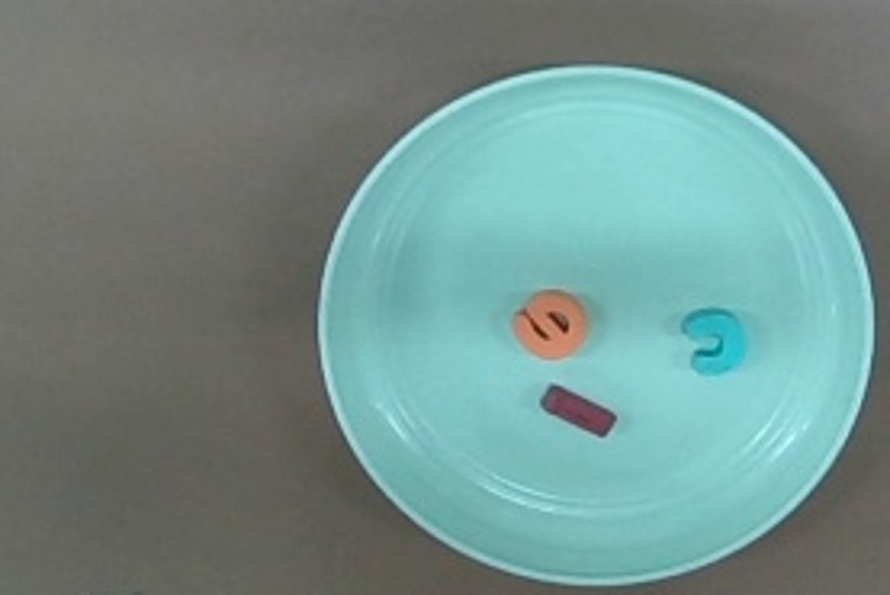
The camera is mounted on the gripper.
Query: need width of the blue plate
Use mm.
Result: ~198 mm
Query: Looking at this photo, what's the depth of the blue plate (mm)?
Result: ~454 mm
